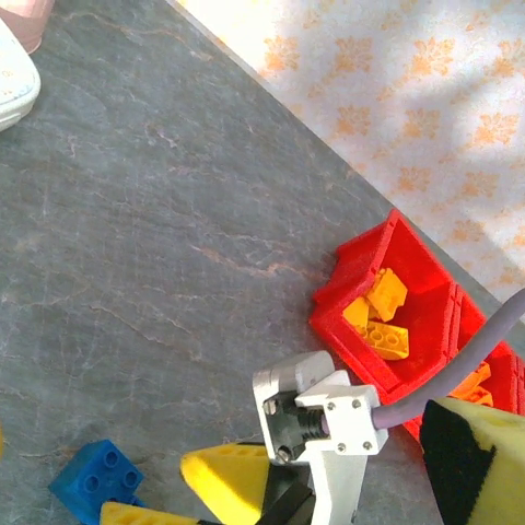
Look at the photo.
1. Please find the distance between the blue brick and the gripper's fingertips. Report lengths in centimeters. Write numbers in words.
seventeen centimetres
